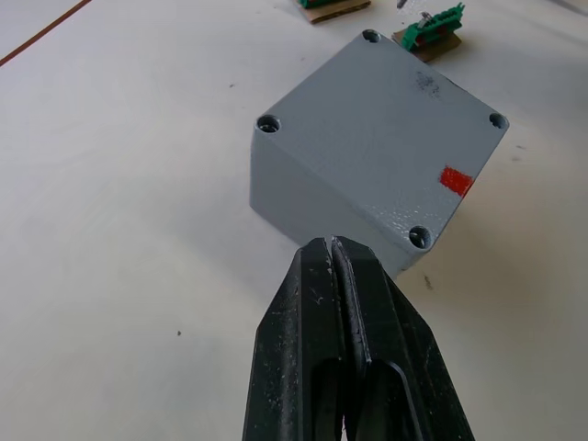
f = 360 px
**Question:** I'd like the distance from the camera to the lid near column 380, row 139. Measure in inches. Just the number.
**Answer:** 5

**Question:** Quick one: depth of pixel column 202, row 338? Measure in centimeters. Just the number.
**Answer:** 14

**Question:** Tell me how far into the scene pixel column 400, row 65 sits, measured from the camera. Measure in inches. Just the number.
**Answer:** 6

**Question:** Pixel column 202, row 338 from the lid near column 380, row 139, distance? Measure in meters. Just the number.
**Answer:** 0.10

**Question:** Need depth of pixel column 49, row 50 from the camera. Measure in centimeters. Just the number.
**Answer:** 19

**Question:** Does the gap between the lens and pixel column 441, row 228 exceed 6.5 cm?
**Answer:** yep

